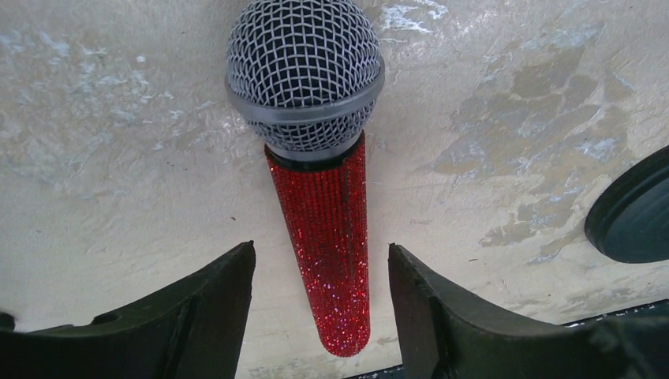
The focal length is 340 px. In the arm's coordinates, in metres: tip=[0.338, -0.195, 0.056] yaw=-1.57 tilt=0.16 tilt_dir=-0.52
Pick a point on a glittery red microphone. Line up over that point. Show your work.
Glittery red microphone: pixel (305, 76)
Spot straight below the gripper: (321, 245)
Error right in the image ≈ -0.003 m
Error up in the image ≈ 0.079 m
Image right, in the arm's axes = (cos(yaw), sin(yaw)) = (cos(-1.57), sin(-1.57)) = (0.001, -1.000)
Image up, in the arm's axes = (-sin(yaw), cos(yaw)) = (1.000, 0.001)
Move = error right · image right + error up · image up = -0.003 · (0.001, -1.000) + 0.079 · (1.000, 0.001) = (0.079, 0.003) m
Target = tip + move = (0.338, -0.195) + (0.079, 0.003) = (0.417, -0.192) m
Length of the move = √(0.079² + 0.003²) = 0.079 m
Already lined up (within 0.02 m)? 0.079 ≥ 0.02, so no
